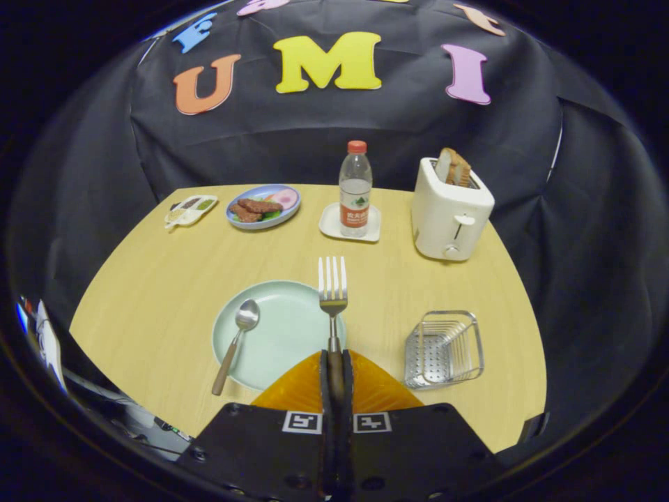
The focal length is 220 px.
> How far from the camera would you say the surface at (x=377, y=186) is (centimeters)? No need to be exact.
77 centimetres
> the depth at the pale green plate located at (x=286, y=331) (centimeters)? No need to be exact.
31 centimetres
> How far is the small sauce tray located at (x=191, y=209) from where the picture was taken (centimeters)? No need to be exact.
58 centimetres
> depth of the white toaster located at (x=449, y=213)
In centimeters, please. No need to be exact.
34 centimetres
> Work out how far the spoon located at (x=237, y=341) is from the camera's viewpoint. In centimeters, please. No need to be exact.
28 centimetres
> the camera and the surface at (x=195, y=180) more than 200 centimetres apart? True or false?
false
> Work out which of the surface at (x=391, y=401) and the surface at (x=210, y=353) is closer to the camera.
the surface at (x=391, y=401)
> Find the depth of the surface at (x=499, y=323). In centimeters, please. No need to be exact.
29 centimetres
